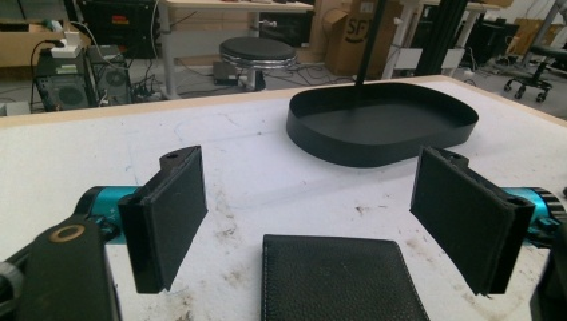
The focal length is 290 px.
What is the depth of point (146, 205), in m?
0.067
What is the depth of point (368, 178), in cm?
30.3
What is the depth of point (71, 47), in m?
1.272
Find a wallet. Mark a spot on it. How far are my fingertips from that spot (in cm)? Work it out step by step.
Where the fingertips would meet: at (309, 176), depth ≈ 11.2 cm
Wallet: at (341, 280), depth ≈ 18.5 cm
Ahead = object depth - fingertip depth = 18.5 - 11.2 = 7.3 cm
Right of the fingertips ≈ 2.8 cm
Down from the fingertips ≈ 7.1 cm
Total distance = √(ahead² + right² + down²) = √(7.3² + 2.8² + 7.1²) = 10.6 cm
